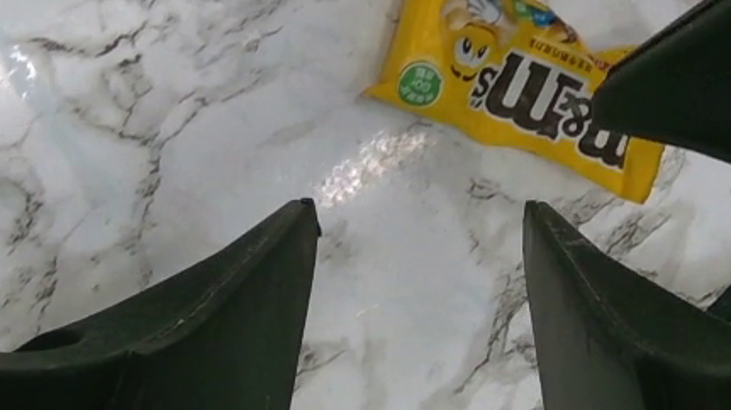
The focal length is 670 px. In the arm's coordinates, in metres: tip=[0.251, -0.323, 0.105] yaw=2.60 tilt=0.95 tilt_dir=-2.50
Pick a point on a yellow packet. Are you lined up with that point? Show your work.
Yellow packet: at (484, 61)
Spot straight below the gripper: (308, 183)
Gap right in the image ≈ 0.056 m
Gap up in the image ≈ 0.041 m
Image right, in the arm's axes = (cos(yaw), sin(yaw)) = (cos(2.60), sin(2.60)) = (-0.857, 0.516)
Image up, in the arm's axes = (-sin(yaw), cos(yaw)) = (-0.516, -0.857)
Move = gap right * image right + gap up * image up = 0.056 * (-0.857, 0.516) + 0.041 * (-0.516, -0.857) = (-0.069, -0.006) m
Target = tip + move = (0.251, -0.323) + (-0.069, -0.006) = (0.182, -0.329) m
Distance to move = sqrt((-0.069)^2 + (-0.006)^2) = 0.069 m
Lined up (within 0.02 m)? 0.069 >= 0.02, so no
